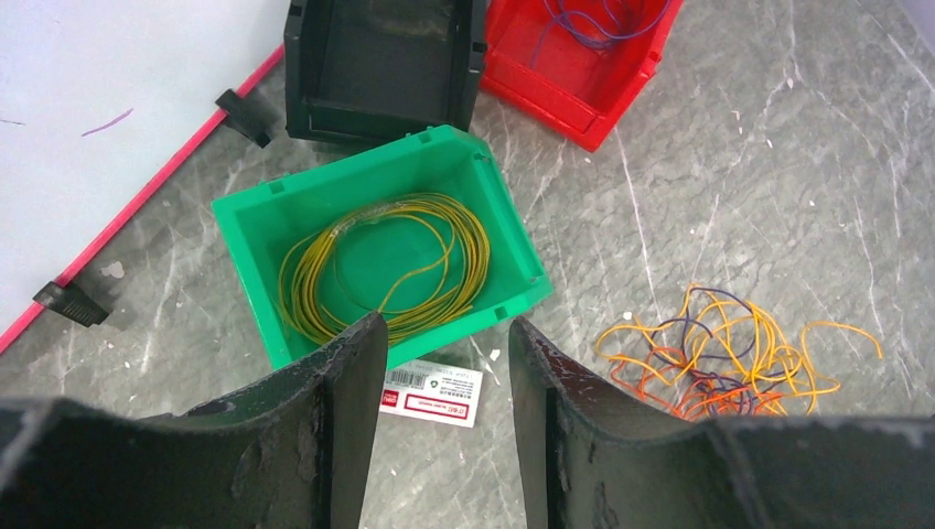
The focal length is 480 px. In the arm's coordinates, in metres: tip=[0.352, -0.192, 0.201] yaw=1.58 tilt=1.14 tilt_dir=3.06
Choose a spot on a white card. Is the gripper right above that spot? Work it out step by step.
White card: at (430, 390)
Going straight down, the gripper lands at: (412, 348)
Gap right in the image ≈ 0.019 m
Gap up in the image ≈ -0.022 m
Image right, in the arm's axes = (cos(yaw), sin(yaw)) = (cos(1.58), sin(1.58)) = (-0.009, 1.000)
Image up, in the arm's axes = (-sin(yaw), cos(yaw)) = (-1.000, -0.009)
Move = gap right × image right + gap up × image up = 0.019 × (-0.009, 1.000) + (-0.022) × (-1.000, -0.009) = (0.022, 0.019) m
New position = tip + move = (0.352, -0.192) + (0.022, 0.019) = (0.374, -0.173) m
Distance to move = √(0.022² + 0.019²) = 0.029 m
Lined up (within 0.02 m)? 0.029 ≥ 0.02, so no
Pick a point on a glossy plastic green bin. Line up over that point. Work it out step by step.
Glossy plastic green bin: at (439, 160)
Going straight down, the gripper lands at: (412, 348)
Gap right in the image ≈ 0.014 m
Gap up in the image ≈ 0.124 m
Image right, in the arm's axes = (cos(yaw), sin(yaw)) = (cos(1.58), sin(1.58)) = (-0.009, 1.000)
Image up, in the arm's axes = (-sin(yaw), cos(yaw)) = (-1.000, -0.009)
Move = gap right × image right + gap up × image up = 0.014 × (-0.009, 1.000) + 0.124 × (-1.000, -0.009) = (-0.124, 0.013) m
New position = tip + move = (0.352, -0.192) + (-0.124, 0.013) = (0.228, -0.179) m
Distance to move = √((-0.124)² + 0.013²) = 0.125 m
Lined up before the move (within 0.02 m)? 0.125 ≥ 0.02, so no
